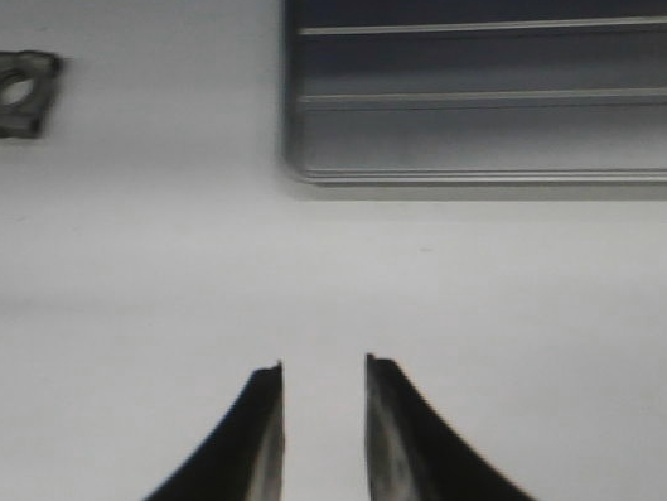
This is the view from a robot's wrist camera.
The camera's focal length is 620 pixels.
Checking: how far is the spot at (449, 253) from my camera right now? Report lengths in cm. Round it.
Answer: 30 cm.
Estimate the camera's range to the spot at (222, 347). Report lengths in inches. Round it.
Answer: 12 in.
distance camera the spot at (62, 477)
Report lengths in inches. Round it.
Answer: 11 in.
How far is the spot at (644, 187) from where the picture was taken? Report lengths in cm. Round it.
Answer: 31 cm.
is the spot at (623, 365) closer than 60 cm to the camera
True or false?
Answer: True.
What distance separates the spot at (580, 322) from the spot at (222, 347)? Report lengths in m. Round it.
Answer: 0.16 m.
